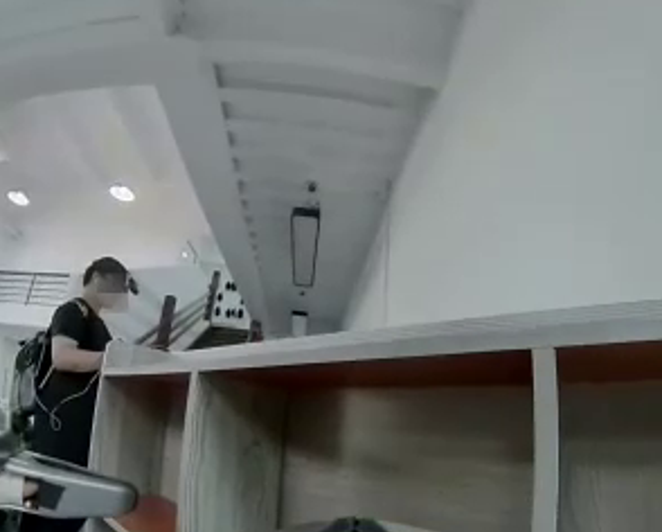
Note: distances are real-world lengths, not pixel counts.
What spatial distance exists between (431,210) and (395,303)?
0.53 meters

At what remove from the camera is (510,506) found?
20.8 centimetres

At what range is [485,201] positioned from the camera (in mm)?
899

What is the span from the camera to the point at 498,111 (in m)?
0.90

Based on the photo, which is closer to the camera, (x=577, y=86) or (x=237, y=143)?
(x=577, y=86)

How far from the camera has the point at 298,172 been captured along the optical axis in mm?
2383

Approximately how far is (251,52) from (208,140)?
2.271 ft

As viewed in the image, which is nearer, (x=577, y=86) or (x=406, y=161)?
(x=577, y=86)

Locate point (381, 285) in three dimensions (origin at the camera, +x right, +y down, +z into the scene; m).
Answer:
(0.320, 0.115, 2.158)

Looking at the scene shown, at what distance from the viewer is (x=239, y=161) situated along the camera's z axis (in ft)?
7.65

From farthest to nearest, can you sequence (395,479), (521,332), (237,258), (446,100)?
(237,258) → (446,100) → (395,479) → (521,332)

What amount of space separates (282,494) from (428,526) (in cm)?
18.6

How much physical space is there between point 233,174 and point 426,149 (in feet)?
4.25

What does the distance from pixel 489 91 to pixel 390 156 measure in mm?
1195

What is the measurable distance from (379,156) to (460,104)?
961 mm

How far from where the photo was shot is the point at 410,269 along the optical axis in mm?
1547

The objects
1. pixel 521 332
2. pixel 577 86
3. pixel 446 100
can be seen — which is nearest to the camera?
pixel 521 332

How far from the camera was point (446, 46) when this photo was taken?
4.694 feet

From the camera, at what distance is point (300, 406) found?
14.79 inches

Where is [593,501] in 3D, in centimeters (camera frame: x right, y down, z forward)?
(20.0, 16.6, 17.2)

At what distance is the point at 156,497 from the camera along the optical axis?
467 mm

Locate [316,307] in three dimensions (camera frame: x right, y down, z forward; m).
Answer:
(-0.190, 0.520, 4.327)

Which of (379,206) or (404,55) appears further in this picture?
(379,206)
